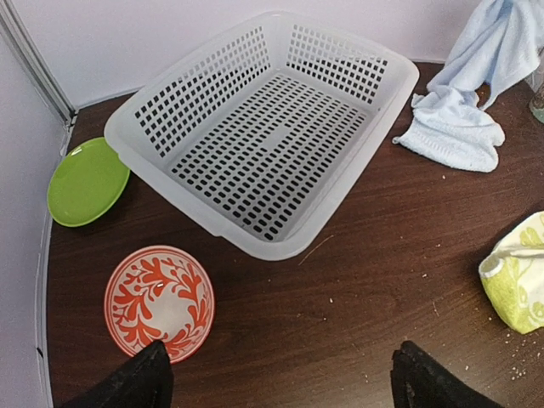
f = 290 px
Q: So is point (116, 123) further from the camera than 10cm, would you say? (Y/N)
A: Y.
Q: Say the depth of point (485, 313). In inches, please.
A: 11.3in.
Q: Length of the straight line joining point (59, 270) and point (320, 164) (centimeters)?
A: 38.6cm.
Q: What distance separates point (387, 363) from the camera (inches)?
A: 10.5in.
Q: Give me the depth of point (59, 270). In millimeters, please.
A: 305mm.
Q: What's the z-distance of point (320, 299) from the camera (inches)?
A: 11.8in.
